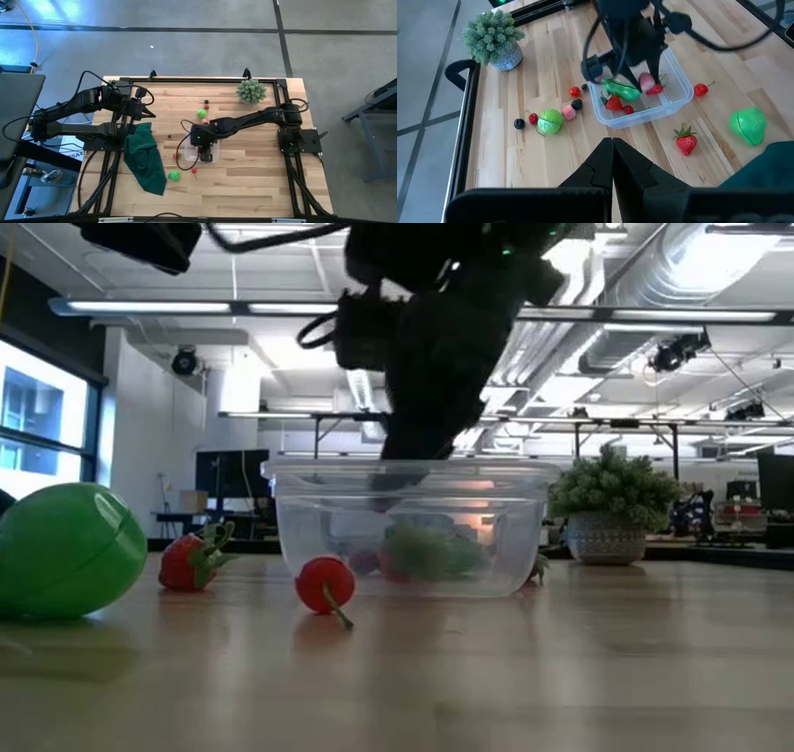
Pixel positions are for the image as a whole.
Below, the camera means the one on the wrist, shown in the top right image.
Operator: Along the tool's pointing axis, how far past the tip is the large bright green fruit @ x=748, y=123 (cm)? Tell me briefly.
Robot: Around 18.2 cm forward.
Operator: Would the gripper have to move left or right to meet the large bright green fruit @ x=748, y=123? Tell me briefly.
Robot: My answer: right.
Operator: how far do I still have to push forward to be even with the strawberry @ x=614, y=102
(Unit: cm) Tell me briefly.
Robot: Still 30.1 cm.
